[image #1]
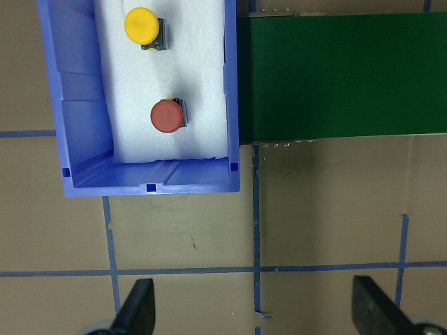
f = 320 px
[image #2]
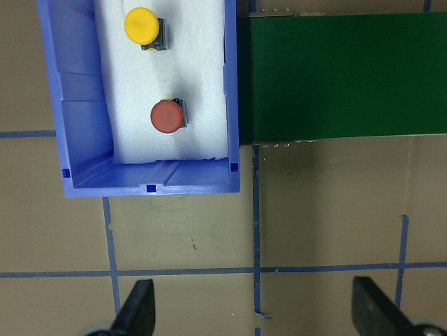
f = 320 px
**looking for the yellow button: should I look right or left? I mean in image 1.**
left

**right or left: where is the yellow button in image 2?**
left

